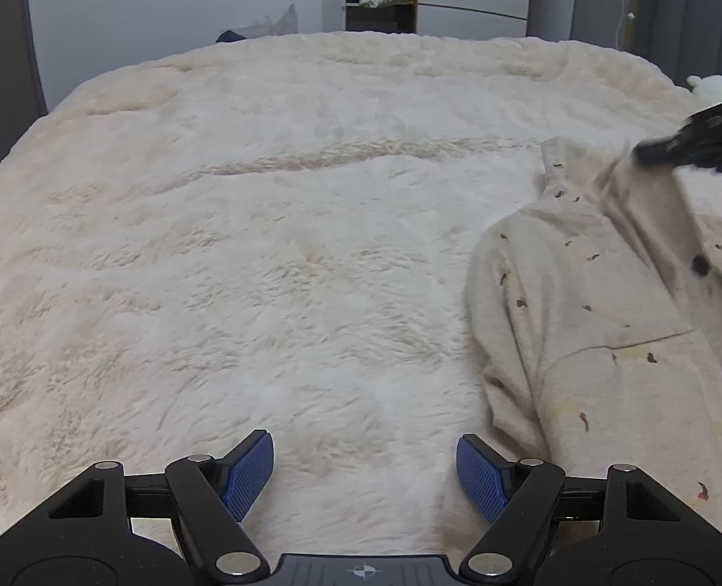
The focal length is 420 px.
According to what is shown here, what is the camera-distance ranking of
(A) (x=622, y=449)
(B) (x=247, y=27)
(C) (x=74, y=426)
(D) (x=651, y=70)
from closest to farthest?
(A) (x=622, y=449), (C) (x=74, y=426), (D) (x=651, y=70), (B) (x=247, y=27)

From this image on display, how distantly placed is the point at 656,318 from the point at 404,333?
0.15m

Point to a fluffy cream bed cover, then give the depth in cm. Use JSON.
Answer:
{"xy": [265, 234], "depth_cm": 29.0}

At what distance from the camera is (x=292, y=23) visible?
174.3 centimetres

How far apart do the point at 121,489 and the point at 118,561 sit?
26 millimetres

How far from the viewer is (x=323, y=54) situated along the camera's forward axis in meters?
0.91

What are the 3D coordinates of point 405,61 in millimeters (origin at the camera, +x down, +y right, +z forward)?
(-582, 107, 936)

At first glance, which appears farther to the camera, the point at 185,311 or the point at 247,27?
the point at 247,27

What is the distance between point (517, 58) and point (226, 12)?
145.3cm

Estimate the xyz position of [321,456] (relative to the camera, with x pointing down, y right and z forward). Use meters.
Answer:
(0.067, -0.016, 0.165)

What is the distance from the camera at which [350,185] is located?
1.133 feet

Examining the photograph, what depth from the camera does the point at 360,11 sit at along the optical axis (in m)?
1.60

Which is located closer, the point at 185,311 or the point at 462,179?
the point at 185,311

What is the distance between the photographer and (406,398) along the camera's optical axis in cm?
19.5

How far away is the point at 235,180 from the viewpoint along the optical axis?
1.150 ft

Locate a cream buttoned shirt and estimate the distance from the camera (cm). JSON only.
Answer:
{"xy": [632, 346], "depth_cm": 17.8}

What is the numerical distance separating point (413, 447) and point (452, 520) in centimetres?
3.8

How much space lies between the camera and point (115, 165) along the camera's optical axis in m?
0.40

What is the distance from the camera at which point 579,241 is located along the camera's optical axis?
0.27 meters

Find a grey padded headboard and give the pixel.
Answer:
(718, 13)

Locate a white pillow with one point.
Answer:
[714,87]
